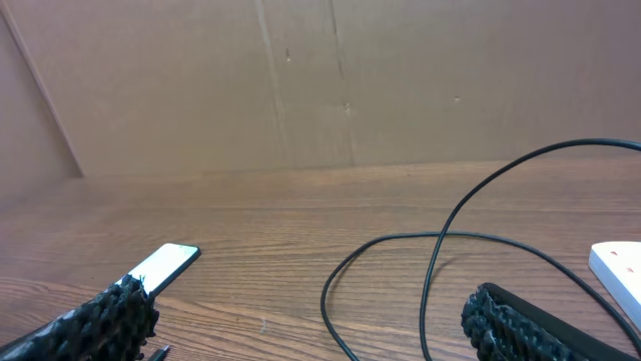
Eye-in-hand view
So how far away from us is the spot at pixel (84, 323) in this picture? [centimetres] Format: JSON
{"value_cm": 6.7}
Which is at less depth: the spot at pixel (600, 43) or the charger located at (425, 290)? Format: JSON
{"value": "charger located at (425, 290)"}
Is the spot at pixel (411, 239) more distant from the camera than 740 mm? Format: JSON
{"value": false}
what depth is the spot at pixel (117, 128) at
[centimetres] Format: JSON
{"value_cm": 82.6}
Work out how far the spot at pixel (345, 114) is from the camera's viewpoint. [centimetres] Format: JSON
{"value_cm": 61.5}
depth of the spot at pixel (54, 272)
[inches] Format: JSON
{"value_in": 19.9}
